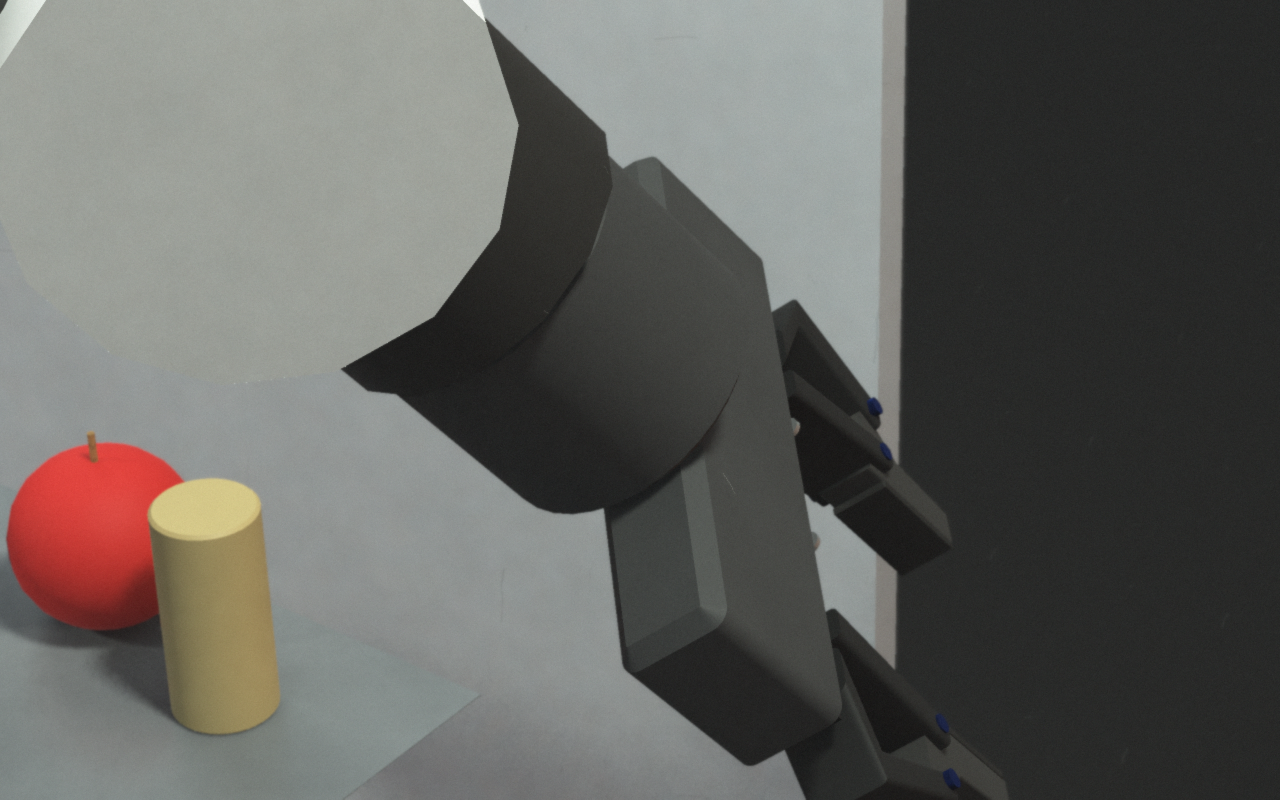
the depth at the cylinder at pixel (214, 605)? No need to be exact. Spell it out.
ninety-seven centimetres
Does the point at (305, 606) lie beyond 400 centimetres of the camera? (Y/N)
N
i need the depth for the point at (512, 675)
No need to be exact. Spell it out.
one hundred fifty-two centimetres
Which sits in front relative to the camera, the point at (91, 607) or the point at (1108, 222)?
the point at (91, 607)
